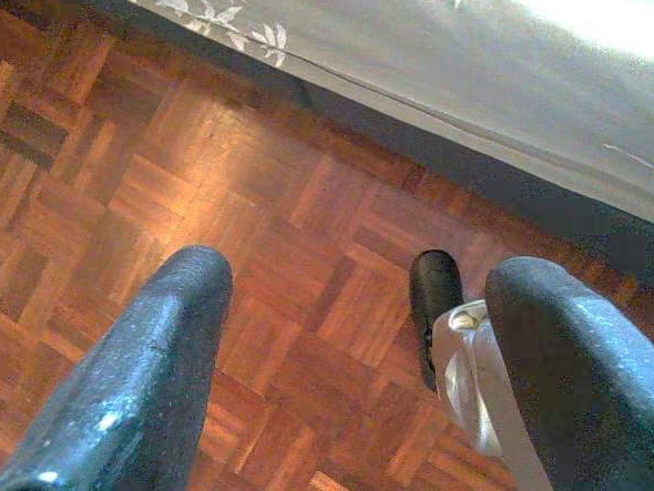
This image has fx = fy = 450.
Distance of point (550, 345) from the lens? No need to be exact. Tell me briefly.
About 77 millimeters.

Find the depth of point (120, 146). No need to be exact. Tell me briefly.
Estimated at 738 millimeters.

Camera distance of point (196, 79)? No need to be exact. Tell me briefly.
Around 718 millimeters.

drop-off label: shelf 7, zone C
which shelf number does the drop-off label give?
shelf 7

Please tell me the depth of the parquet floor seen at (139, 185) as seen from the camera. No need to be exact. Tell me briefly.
731 millimeters, roughly.

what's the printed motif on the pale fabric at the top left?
white leaves

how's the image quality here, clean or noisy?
It's noisy and grainy, with a blown-out bright patch at the top right.

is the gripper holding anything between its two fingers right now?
no, nothing gripped between them

